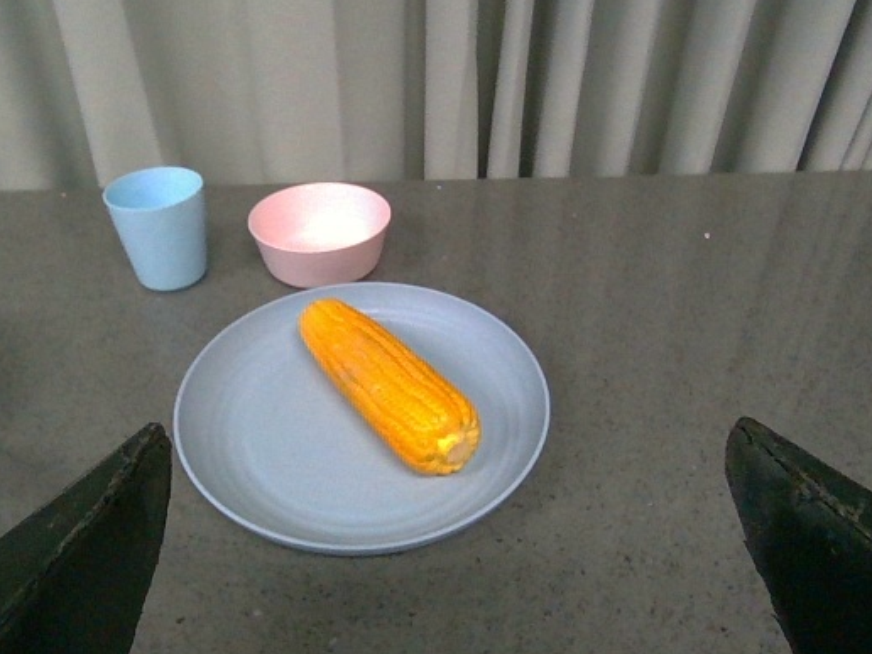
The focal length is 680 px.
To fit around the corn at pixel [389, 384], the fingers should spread 5 cm.
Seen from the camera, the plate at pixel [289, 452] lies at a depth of 40 cm.
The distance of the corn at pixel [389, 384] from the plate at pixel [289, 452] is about 7 cm.
